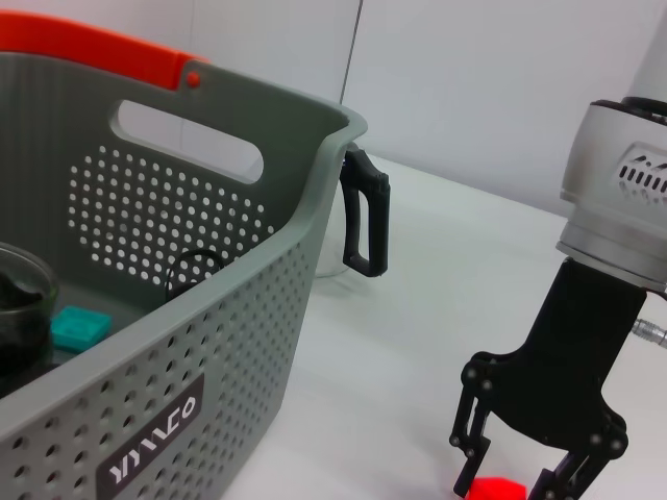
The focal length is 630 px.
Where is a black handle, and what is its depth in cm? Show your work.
Position in the image: (360, 176)
Edges: (364, 151), (368, 276)
Apparent size = sqrt((368 - 364)^2 + (276 - 151)^2) = 125 px
Actual size: about 11.0 cm
Depth = focal length * actual size / apparent size = 630 * 11.0 / 125 = 55.4 cm
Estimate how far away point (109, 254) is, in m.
0.453
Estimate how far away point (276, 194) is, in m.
0.385
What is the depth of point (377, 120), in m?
0.962
